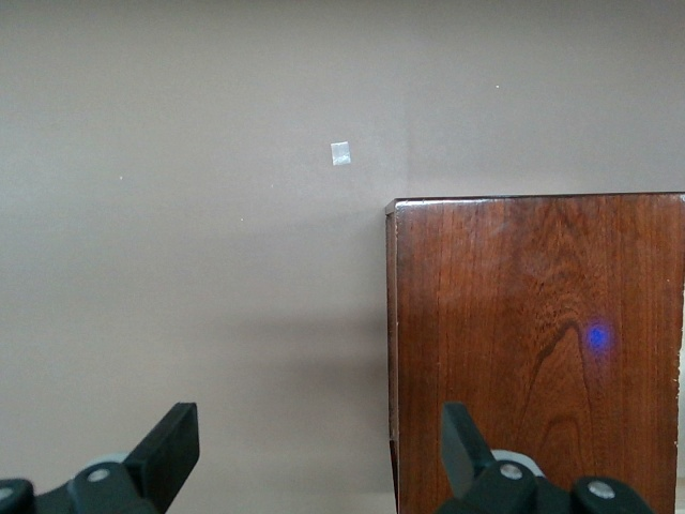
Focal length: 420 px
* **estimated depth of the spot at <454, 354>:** 37.6 cm
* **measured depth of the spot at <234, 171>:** 57.5 cm
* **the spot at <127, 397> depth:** 61.2 cm
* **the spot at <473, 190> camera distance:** 56.6 cm
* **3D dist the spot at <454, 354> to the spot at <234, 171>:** 38.3 cm
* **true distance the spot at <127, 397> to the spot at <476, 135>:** 62.7 cm
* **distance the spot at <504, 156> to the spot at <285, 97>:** 30.8 cm
